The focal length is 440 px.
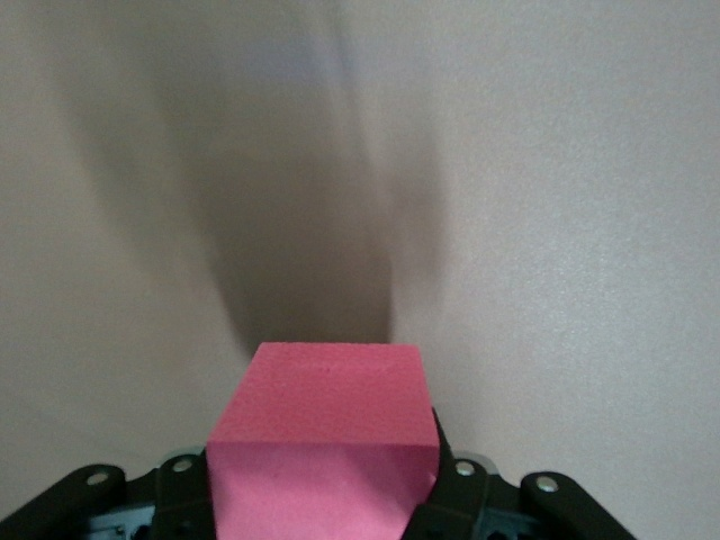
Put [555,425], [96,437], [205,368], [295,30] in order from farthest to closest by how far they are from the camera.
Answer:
[96,437] > [205,368] > [555,425] > [295,30]

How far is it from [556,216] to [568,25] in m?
0.065

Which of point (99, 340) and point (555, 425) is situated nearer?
point (555, 425)

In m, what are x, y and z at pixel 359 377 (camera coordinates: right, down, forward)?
(-0.001, 0.030, 0.130)

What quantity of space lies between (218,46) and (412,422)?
148 mm

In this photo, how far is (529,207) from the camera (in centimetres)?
16.6

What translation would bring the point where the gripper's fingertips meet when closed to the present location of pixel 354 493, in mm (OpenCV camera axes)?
(8, -10, -60)

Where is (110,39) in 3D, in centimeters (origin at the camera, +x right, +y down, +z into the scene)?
(-9.7, -9.0, 16.6)

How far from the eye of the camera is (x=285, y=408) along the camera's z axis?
0.374 feet

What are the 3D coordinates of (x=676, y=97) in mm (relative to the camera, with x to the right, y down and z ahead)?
(105, -60, 146)

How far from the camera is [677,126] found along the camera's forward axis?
0.149 meters

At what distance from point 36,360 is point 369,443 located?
0.224m

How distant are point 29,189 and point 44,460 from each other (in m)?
0.174

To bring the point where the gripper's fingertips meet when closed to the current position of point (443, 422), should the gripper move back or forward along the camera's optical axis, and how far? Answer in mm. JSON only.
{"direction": "forward", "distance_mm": 44}

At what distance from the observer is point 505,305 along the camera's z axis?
182 mm

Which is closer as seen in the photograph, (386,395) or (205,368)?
(386,395)

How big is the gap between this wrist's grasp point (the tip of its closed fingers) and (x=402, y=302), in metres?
0.062

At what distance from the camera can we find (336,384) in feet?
0.412

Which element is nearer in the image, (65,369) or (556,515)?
(556,515)

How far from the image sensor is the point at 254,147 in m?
0.173

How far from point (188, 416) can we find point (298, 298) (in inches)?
3.93

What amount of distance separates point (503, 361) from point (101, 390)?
211mm

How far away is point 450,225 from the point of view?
0.569 feet

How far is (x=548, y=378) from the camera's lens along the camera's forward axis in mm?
191

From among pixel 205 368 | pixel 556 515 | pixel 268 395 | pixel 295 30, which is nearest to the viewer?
pixel 556 515

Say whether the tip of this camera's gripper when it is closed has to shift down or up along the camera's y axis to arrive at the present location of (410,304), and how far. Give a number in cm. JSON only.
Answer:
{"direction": "up", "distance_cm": 5.0}

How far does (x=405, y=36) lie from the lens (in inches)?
5.93
